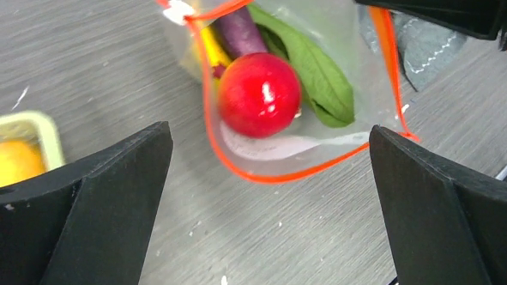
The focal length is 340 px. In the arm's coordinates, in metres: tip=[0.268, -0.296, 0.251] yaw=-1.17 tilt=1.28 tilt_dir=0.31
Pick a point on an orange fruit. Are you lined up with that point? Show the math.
Orange fruit: at (21, 163)
Where the gripper would land if lowered straight down: (202, 187)
Offset right in the image ≈ -0.150 m
Offset up in the image ≈ 0.006 m
Image right, in the arm's axes = (cos(yaw), sin(yaw)) = (cos(-1.17), sin(-1.17)) = (0.390, -0.921)
Image up, in the arm's axes = (-sin(yaw), cos(yaw)) = (0.921, 0.390)
Move = offset right × image right + offset up × image up = -0.150 × (0.390, -0.921) + 0.006 × (0.921, 0.390) = (-0.053, 0.140) m
Goal = tip + move = (0.268, -0.296) + (-0.053, 0.140) = (0.215, -0.156) m
Length of the move = √((-0.053)² + 0.140²) = 0.150 m
Lined up (within 0.02 m)? 0.150 ≥ 0.02, so no
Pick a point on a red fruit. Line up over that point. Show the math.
Red fruit: at (260, 90)
Where the gripper would land if lowered straight down: (202, 187)
Offset right in the image ≈ 0.028 m
Offset up in the image ≈ 0.069 m
Image right, in the arm's axes = (cos(yaw), sin(yaw)) = (cos(-1.17), sin(-1.17)) = (0.390, -0.921)
Image up, in the arm's axes = (-sin(yaw), cos(yaw)) = (0.921, 0.390)
Move = offset right × image right + offset up × image up = 0.028 × (0.390, -0.921) + 0.069 × (0.921, 0.390) = (0.074, 0.001) m
Goal = tip + move = (0.268, -0.296) + (0.074, 0.001) = (0.342, -0.295) m
Length of the move = √(0.074² + 0.001²) = 0.074 m
Lined up already (within 0.02 m)? 0.074 ≥ 0.02, so no
